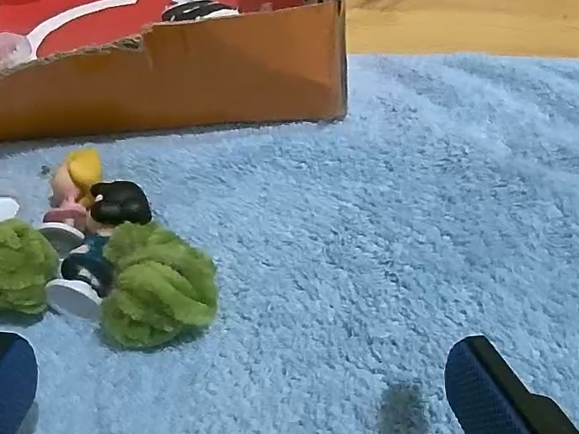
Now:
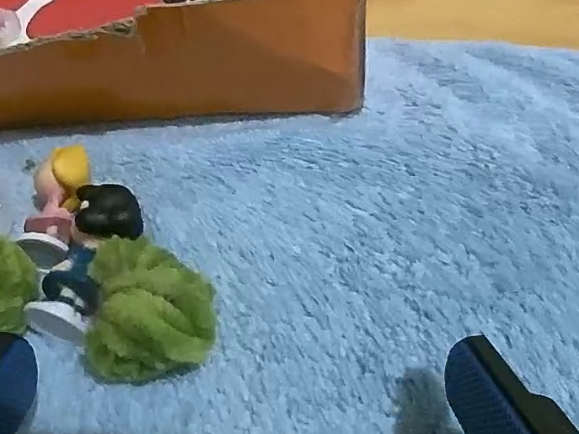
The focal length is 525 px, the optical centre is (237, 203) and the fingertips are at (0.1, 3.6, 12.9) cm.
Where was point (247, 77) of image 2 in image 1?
[242, 88]
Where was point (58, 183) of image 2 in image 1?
[73, 183]
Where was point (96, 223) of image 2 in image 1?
[110, 214]
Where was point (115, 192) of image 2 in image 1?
[127, 188]
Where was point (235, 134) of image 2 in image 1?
[233, 140]
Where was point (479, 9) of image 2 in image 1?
[461, 26]
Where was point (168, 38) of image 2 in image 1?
[173, 52]
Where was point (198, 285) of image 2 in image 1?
[202, 261]
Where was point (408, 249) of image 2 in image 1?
[387, 231]
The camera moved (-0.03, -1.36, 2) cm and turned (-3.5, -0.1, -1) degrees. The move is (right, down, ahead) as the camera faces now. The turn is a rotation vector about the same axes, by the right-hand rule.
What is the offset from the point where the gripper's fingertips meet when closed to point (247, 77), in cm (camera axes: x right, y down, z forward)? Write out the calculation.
In image 1: (242, 88)
Lens distortion: small
Corrected for the turn = (242, 88) rotated by (3.5, 0.1, 1) degrees = (245, 54)
Parallax in y = 54 - 77 = -23 px
Pixels from centre = 54 - 203 = -149 px
Depth = (focal length · move down - pixels from centre · move ahead) / parallax = (525 · (-1.36) - (-149) · 2) / (-23) = (-714 - (-298)) / (-23) = -416 / (-23) = 18.1 cm
Right of the camera = (x - centre x) · depth / focal length = (247 - 237) · 18.1 / 525 = 0.3 cm
Down from the camera = (y - centre y) · depth / focal length = (77 - 203) · 18.1 / 525 = -4.3 cm
From the fingertips = (right, down, depth) - fingertips = (0.3, -4.3, 18.1) - (0.1, 3.6, 12.9) = (0.2, -7.9, 5.2) cm
Between the fingers? no
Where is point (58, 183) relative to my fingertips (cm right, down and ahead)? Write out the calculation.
In image 1: (73, 183)
Lens distortion: small
Corrected for the turn = (73, 183) rotated by (3.5, 0.1, 1) degrees = (74, 148)
Parallax in y = 148 - 183 = -35 px
Pixels from centre = 148 - 203 = -55 px
Depth = (focal length · move down - pixels from centre · move ahead) / parallax = (525 · (-1.36) - (-55) · 2) / (-35) = (-714 - (-110)) / (-35) = -604 / (-35) = 17.3 cm
Right of the camera ≈ -6.1 cm
Down from the camera ≈ -0.7 cm
From the fingertips = (right, down, depth) - fingertips = (-6.1, -0.7, 17.3) - (0.1, 3.6, 12.9) = (-6.2, -4.3, 4.4) cm
Between the fingers? no
